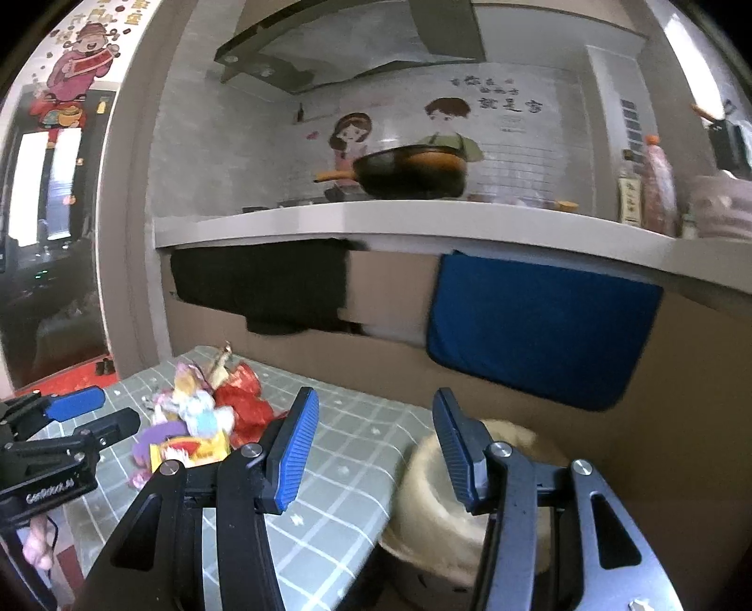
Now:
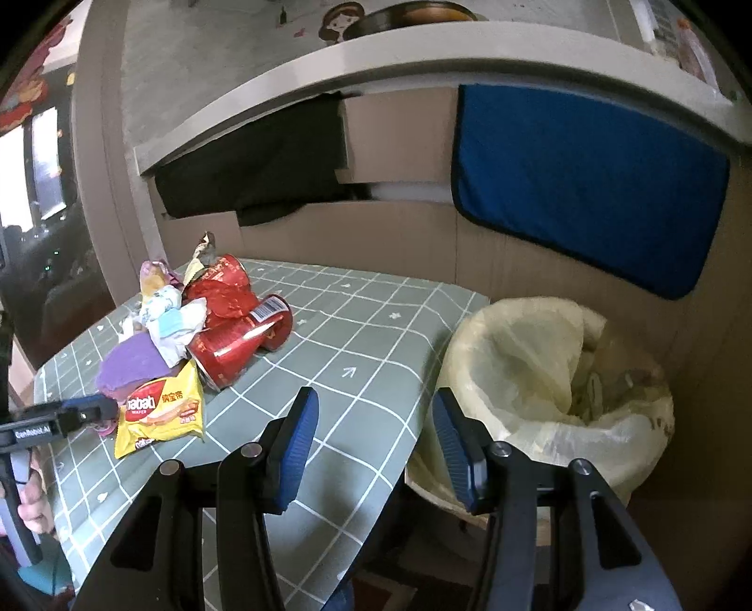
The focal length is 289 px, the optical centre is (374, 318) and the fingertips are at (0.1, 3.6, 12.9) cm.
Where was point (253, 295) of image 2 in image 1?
[266, 403]
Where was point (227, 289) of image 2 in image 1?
[245, 395]
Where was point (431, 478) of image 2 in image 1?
[399, 542]
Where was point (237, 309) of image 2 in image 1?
[260, 417]
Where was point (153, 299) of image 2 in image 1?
[192, 399]
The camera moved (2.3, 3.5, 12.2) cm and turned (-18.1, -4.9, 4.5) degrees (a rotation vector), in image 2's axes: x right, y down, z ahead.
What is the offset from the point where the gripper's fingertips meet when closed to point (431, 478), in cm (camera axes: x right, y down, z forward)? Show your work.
In image 1: (399, 542)
Lens distortion: too large to triangulate
Depth by eye ≈ 20.6 cm
Right of the camera ≈ 4.6 cm
Down from the camera ≈ 13.0 cm
Offset = (right, down, depth) - fingertips = (4.6, 13.0, 20.6) - (0.1, 3.6, 12.9) = (4.5, 9.4, 7.7) cm
Between the fingers? no
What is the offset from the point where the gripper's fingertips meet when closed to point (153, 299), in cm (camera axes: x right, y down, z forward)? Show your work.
In image 1: (192, 399)
Lens distortion: too large to triangulate
Depth by eye ≈ 23.9 cm
Right of the camera ≈ -23.4 cm
Down from the camera ≈ -2.0 cm
Offset = (right, down, depth) - fingertips = (-23.4, -2.0, 23.9) - (0.1, 3.6, 12.9) = (-23.5, -5.6, 11.0) cm
Between the fingers? no
